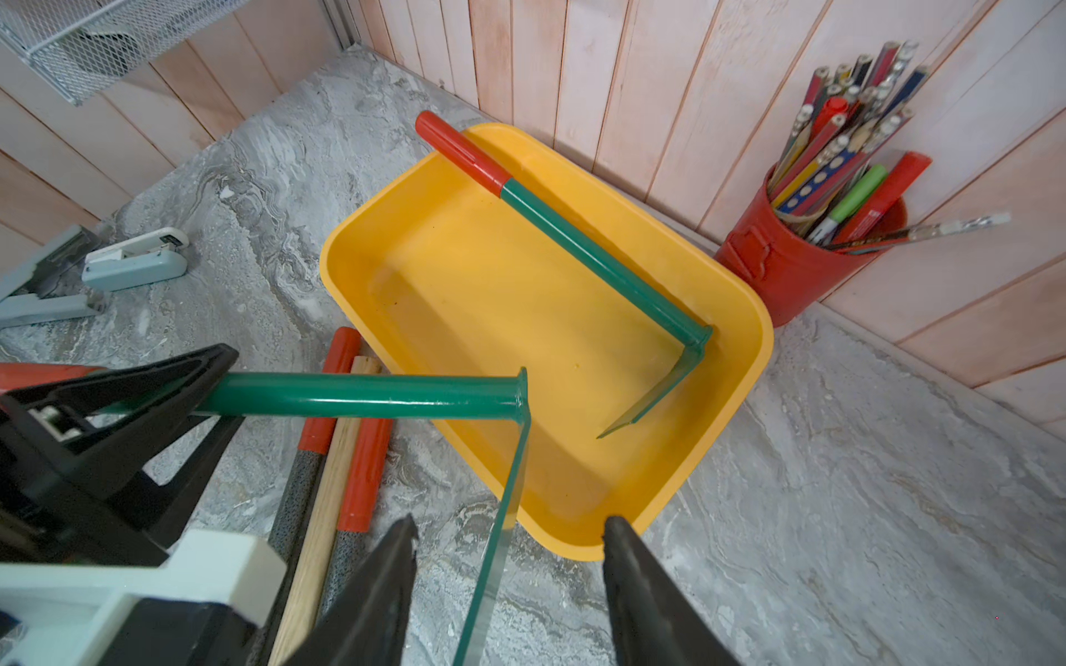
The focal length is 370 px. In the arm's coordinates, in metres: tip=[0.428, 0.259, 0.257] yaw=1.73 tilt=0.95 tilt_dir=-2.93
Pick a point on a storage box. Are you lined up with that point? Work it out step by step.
Storage box: pixel (461, 289)
Going straight down, the gripper lands at: (531, 540)
Offset right in the image ≈ -0.074 m
Offset up in the image ≈ 0.227 m
Image right, in the arm's axes = (cos(yaw), sin(yaw)) = (cos(1.73), sin(1.73)) = (-0.159, 0.987)
Image up, in the arm's axes = (-sin(yaw), cos(yaw)) = (-0.987, -0.159)
Move = offset right · image right + offset up · image up = -0.074 · (-0.159, 0.987) + 0.227 · (-0.987, -0.159) = (-0.212, -0.109) m
New position = tip + move = (0.428, 0.259) + (-0.212, -0.109) = (0.216, 0.150) m
Length of the move = √((-0.212)² + (-0.109)²) = 0.238 m
Lined up (within 0.02 m)? 0.238 ≥ 0.02, so no
